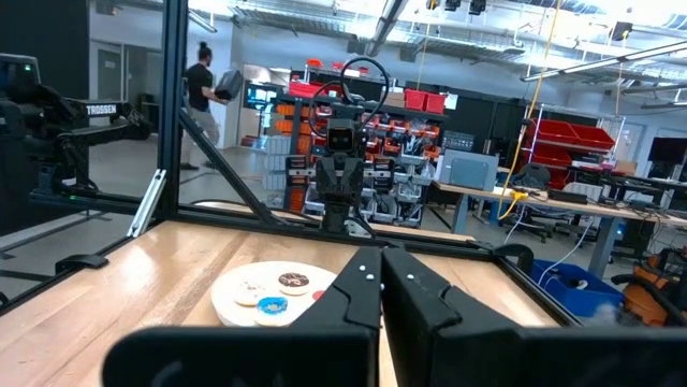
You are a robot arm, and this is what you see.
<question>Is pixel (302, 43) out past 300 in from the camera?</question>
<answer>no</answer>
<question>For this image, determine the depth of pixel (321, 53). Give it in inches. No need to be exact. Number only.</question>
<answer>193</answer>
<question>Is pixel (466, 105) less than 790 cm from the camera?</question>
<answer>yes</answer>
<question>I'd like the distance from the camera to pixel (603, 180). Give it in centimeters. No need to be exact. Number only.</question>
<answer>283</answer>
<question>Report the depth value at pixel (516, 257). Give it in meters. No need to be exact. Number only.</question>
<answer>0.76</answer>
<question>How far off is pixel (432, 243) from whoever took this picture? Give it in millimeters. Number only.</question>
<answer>792</answer>
